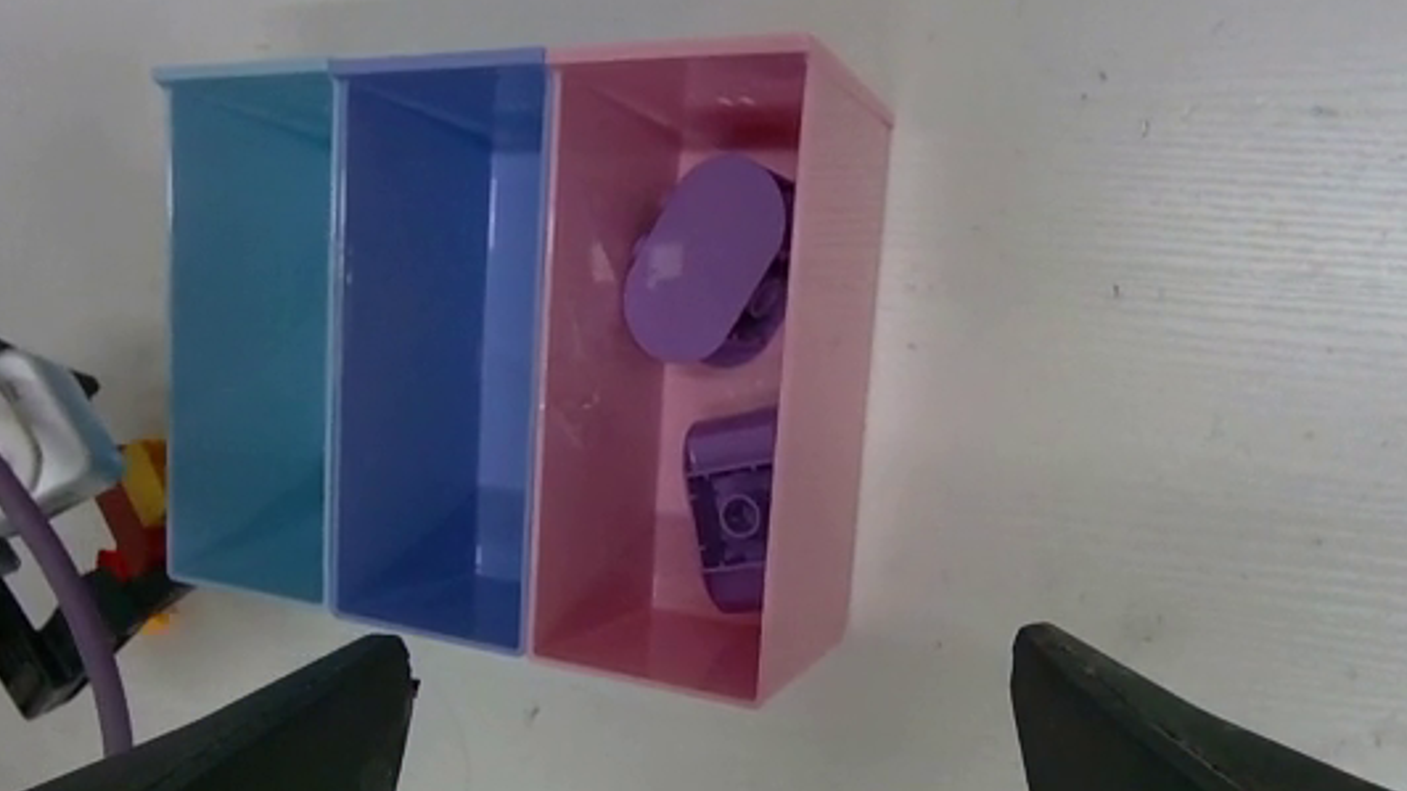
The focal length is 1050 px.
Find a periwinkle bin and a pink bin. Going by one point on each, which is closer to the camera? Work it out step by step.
Periwinkle bin: pixel (442, 136), depth ≈ 34.2 cm
Pink bin: pixel (643, 112), depth ≈ 30.9 cm
Compare the depths: 30.9 < 34.2
Answer: pink bin
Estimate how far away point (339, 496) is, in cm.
32.2
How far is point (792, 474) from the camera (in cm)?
26.9
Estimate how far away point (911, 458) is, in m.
0.32
